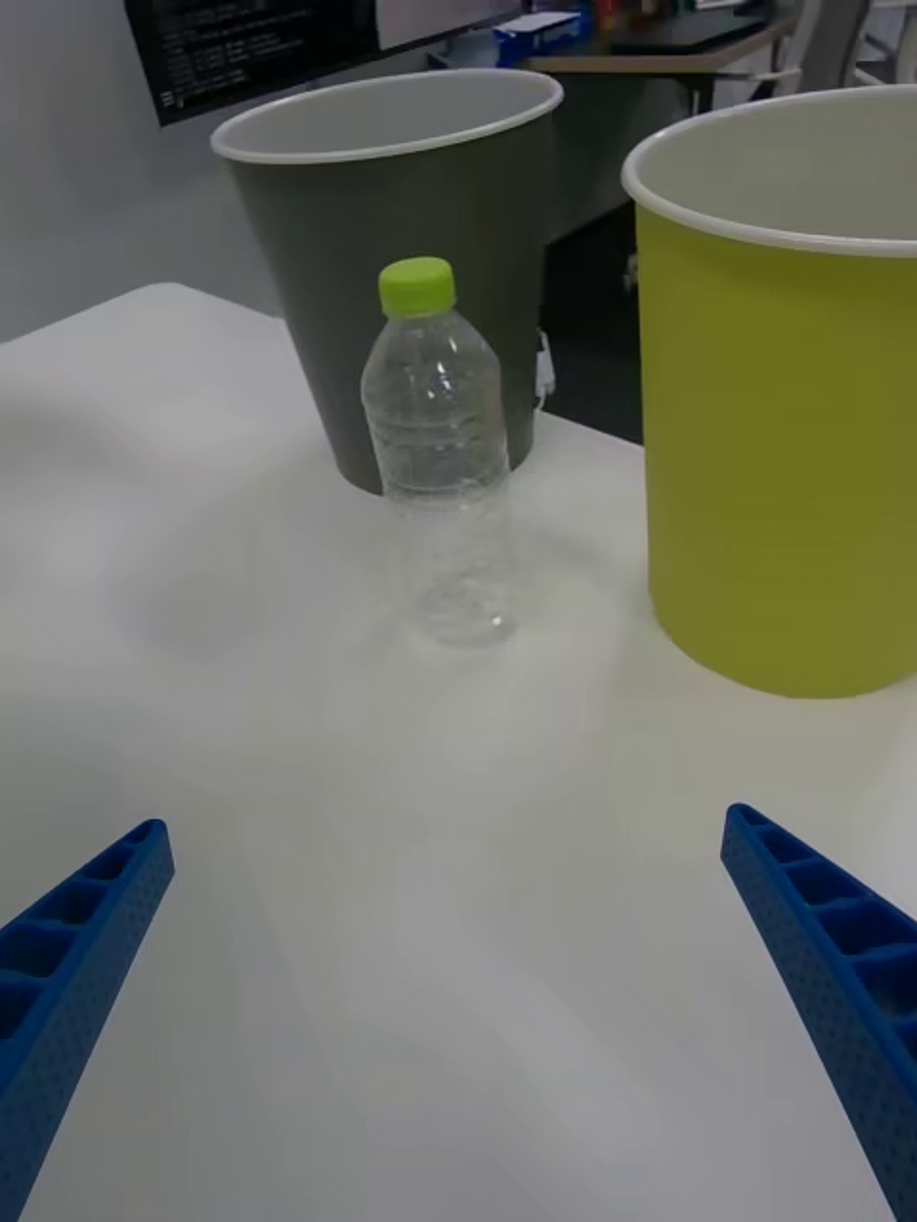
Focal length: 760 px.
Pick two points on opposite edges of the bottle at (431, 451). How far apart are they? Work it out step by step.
Real size ≈ 6.1 cm
Endpoints: (377, 456), (505, 445)
Apparent size = √((505 - 377)² + (456 - 445)²) = 128 px
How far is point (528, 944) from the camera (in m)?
0.31
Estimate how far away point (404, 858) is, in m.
0.34
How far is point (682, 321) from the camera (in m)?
0.29
